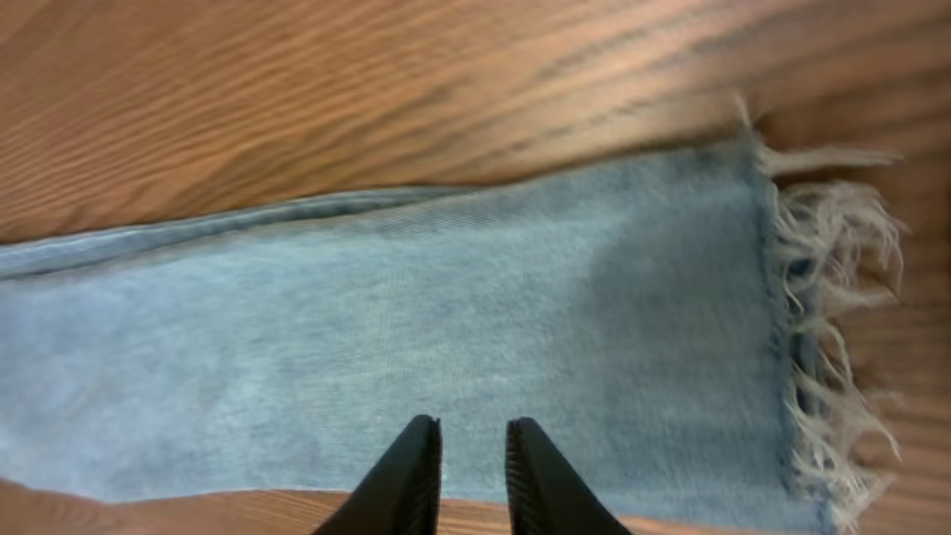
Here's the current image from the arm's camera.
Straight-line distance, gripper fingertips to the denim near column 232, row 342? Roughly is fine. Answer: 0.23 meters
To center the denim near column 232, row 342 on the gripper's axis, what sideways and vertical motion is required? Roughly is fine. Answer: 0.14 meters left and 0.08 meters down
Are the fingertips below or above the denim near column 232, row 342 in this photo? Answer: below
